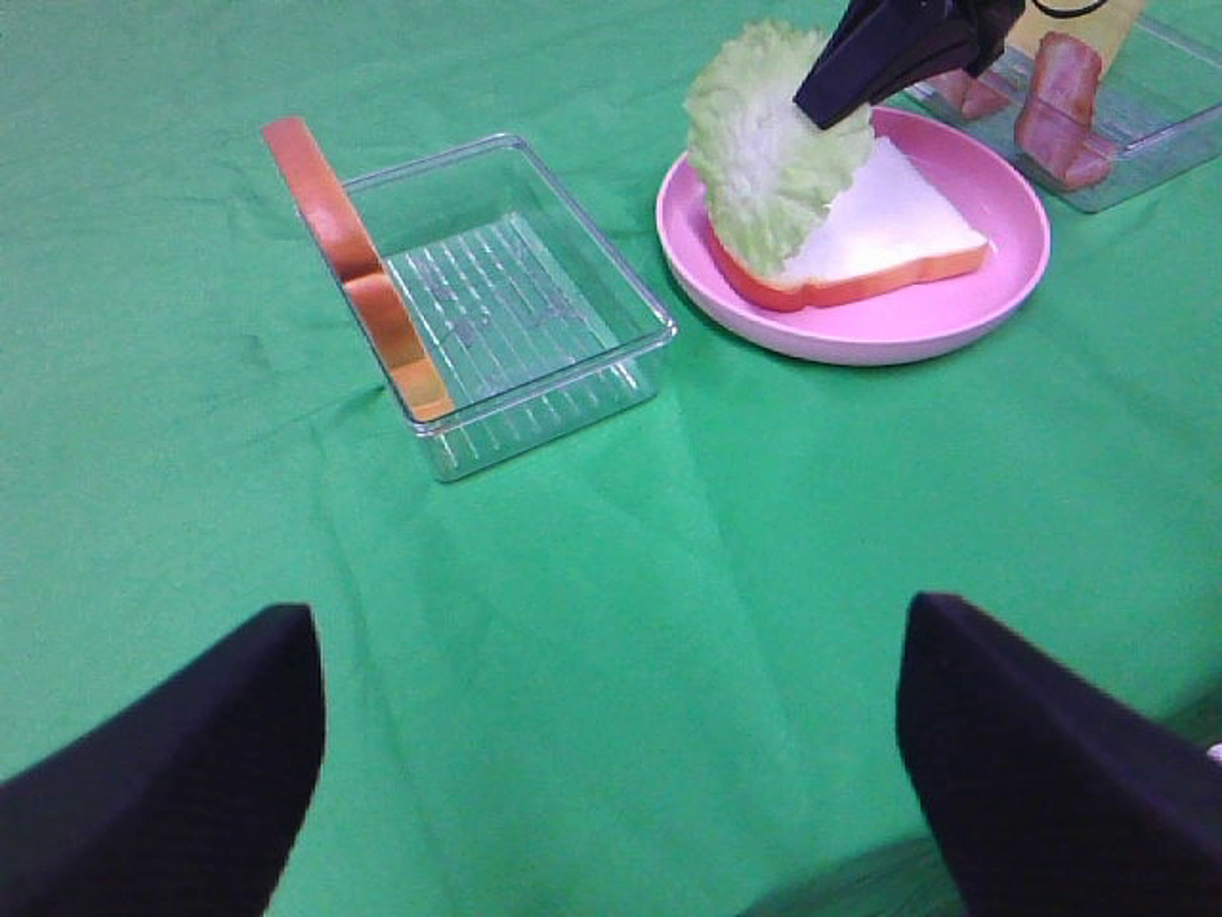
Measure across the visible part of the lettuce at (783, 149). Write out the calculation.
Actual span ≈ 9.0 cm
Opposite edges: (698, 74), (835, 195)
Span in the image = √((835 − 698)² + (195 − 74)²) = 183 px
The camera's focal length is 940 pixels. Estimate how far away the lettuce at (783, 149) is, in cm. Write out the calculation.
Distance = focal length × actual span / span in the image = 940 × 9.0 / 183 = 46.2 cm
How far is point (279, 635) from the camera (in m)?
0.106
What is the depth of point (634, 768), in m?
0.354
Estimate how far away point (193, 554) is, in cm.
42.1
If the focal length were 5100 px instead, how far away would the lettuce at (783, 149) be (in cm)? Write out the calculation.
Distance = focal length × actual span / span in the image = 5100 × 9.0 / 183 = 250.8 cm
